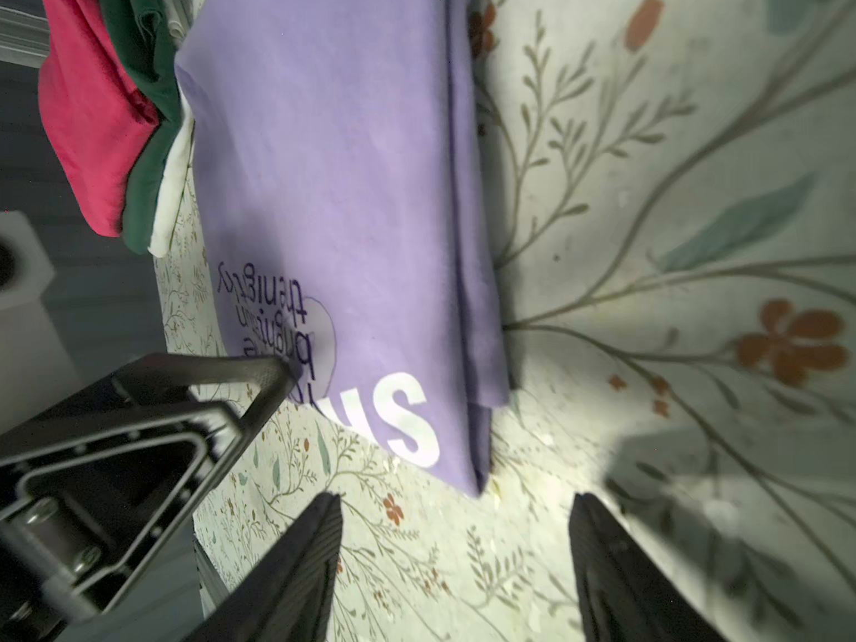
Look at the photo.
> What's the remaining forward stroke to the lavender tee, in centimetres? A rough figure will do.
8
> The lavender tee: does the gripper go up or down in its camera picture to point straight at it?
up
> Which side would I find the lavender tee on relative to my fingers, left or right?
left
